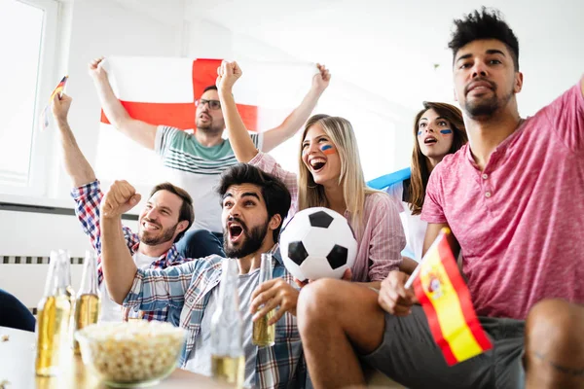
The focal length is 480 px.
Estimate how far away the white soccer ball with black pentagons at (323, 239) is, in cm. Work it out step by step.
Opposite edges: (279, 244), (357, 244)
True size ≈ 25.3 cm
Size in the image = 357 - 279 = 78 px
Distance from the camera = focal length · true size / size in the image = 480 · 25.3 / 78 = 155.7 cm
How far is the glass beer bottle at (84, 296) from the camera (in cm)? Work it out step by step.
Opposite edges: (87, 251), (79, 353)
True size ≈ 24.7 cm
Size in the image = √((87 - 79)² + (353 - 251)²) = 102 px
Distance from the camera = focal length · true size / size in the image = 480 · 24.7 / 102 = 116.2 cm
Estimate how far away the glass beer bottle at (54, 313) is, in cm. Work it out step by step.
Opposite edges: (55, 250), (51, 376)
True size ≈ 27.7 cm
Size in the image = √((55 - 51)² + (376 - 250)²) = 126 px
Distance from the camera = focal length · true size / size in the image = 480 · 27.7 / 126 = 105.5 cm
